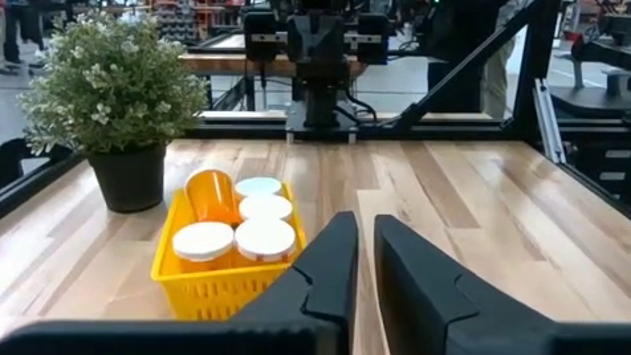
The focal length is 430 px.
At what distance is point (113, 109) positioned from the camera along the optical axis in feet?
1.380

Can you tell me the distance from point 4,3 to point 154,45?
4652 mm

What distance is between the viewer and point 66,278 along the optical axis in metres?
0.393

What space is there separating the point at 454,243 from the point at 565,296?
0.370ft

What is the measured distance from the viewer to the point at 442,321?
0.212 ft

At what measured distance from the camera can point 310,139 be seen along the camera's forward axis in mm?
749

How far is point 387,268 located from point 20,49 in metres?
5.212

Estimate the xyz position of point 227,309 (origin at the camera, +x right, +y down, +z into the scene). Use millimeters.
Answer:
(-66, 99, 328)

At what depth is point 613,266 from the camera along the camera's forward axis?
403mm

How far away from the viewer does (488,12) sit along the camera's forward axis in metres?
1.552

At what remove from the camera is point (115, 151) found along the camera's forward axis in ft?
1.508

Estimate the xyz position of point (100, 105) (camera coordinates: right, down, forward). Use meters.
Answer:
(-0.205, -0.069, 0.412)

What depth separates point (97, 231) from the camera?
0.471 metres

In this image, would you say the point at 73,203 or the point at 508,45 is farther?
the point at 508,45

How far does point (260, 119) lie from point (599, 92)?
2080 millimetres

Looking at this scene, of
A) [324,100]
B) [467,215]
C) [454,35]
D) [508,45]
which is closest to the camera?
[467,215]

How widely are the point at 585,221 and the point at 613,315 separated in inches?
6.67

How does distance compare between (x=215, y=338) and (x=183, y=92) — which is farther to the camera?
(x=183, y=92)

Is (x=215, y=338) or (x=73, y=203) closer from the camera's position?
(x=215, y=338)

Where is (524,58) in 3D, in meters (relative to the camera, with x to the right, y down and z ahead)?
(0.355, -0.202, 0.708)

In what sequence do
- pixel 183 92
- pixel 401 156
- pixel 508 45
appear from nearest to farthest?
pixel 183 92 < pixel 401 156 < pixel 508 45

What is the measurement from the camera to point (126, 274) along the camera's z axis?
39.9 cm

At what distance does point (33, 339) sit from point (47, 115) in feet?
1.499
